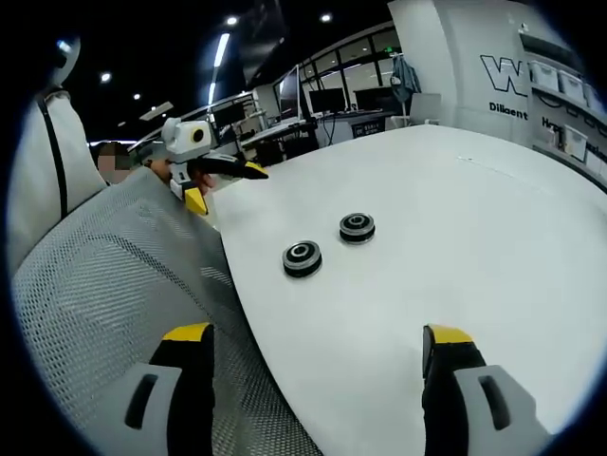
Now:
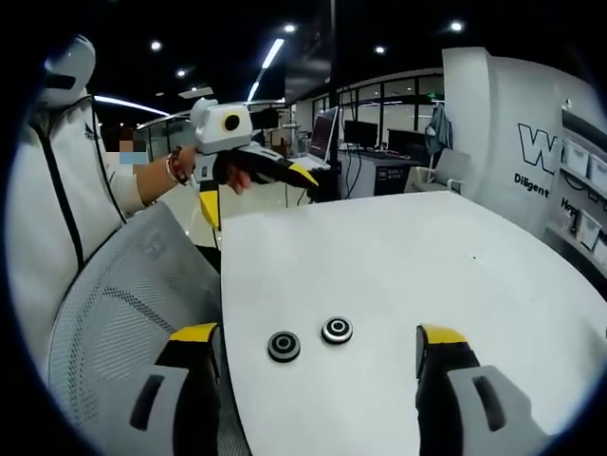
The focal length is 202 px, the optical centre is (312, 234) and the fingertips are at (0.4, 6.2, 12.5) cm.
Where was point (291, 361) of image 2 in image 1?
[313, 270]
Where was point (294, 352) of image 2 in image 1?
[313, 259]
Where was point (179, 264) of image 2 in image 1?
[173, 223]
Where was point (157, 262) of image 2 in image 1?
[148, 219]
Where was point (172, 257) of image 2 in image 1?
[164, 217]
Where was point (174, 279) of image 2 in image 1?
[169, 234]
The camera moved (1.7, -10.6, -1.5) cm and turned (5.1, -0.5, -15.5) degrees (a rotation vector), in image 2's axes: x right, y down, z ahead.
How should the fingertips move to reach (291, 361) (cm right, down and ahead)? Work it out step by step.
In image 1: (313, 270)
Lens distortion: too large to triangulate
Depth by eye ~ 22.4 cm
Right of the camera ~ -2.7 cm
Down from the camera ~ 16.5 cm
Offset = (right, down, depth) - fingertips = (-2.7, 16.5, 22.4) - (0.4, 6.2, 12.5) = (-3.1, 10.3, 9.9) cm
Would closing now pinch that exact spot? no
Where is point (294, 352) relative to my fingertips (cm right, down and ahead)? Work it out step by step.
In image 1: (313, 259)
Lens distortion: too large to triangulate
Depth by eye ~ 22.3 cm
Right of the camera ~ -2.2 cm
Down from the camera ~ 15.0 cm
Offset = (right, down, depth) - fingertips = (-2.2, 15.0, 22.3) - (0.4, 6.2, 12.5) = (-2.6, 8.8, 9.8) cm
Would closing now pinch that exact spot? no
